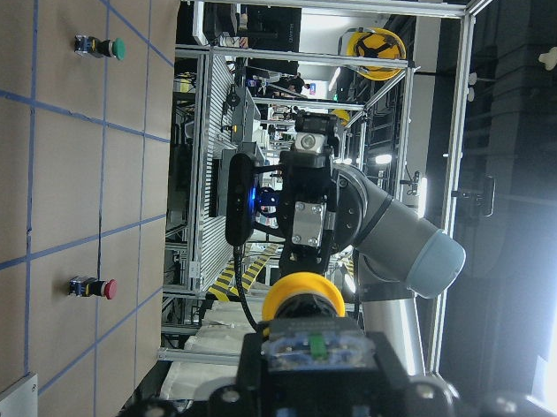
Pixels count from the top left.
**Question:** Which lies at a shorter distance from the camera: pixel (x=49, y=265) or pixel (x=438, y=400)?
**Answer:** Pixel (x=438, y=400).

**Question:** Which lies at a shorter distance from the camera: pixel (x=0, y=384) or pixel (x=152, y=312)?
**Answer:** Pixel (x=0, y=384).

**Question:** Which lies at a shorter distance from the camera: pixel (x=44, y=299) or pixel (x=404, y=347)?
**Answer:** Pixel (x=404, y=347).

